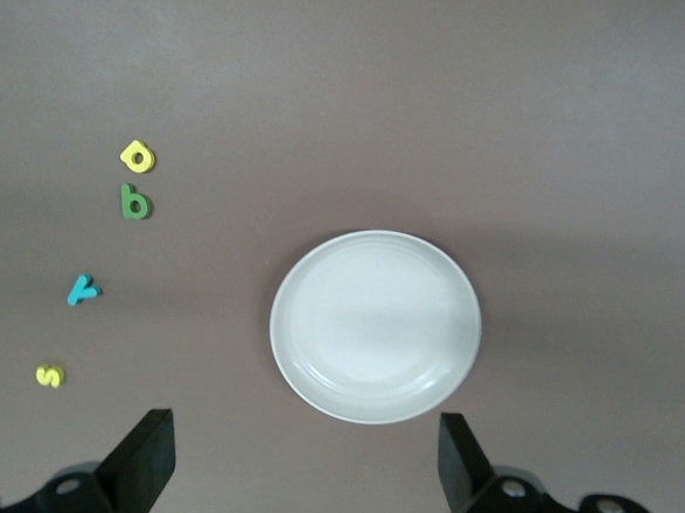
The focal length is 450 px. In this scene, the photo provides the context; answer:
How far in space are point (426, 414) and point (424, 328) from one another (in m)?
0.101

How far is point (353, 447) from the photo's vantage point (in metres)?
0.488

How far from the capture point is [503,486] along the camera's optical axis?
0.104 m

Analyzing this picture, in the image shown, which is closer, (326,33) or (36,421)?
(326,33)

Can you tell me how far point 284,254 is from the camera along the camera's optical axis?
1.426 feet

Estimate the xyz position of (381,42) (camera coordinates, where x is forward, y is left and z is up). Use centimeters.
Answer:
(38.5, -3.3, 18.3)

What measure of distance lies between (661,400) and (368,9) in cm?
48.1

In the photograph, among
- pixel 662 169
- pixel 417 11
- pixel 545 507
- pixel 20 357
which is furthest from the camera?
pixel 20 357

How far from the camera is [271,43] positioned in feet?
1.271

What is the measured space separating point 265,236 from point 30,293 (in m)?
0.250

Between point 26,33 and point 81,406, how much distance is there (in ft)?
1.216

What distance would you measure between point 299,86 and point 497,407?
0.375m

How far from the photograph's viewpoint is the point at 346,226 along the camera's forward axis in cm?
42.6

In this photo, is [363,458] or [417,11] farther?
[363,458]

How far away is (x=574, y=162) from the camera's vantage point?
0.407 m

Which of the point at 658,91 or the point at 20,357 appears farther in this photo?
the point at 20,357

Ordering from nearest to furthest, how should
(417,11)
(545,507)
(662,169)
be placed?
(545,507), (417,11), (662,169)

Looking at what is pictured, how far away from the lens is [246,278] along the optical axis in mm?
442

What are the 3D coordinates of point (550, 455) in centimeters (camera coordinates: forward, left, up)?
(48.4, -22.4, -21.5)

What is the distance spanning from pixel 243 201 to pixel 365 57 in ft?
0.551

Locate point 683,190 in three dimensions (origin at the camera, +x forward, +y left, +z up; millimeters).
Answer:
(411, -312, 60)

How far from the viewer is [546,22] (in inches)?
14.91

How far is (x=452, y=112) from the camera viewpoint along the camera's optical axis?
398 millimetres
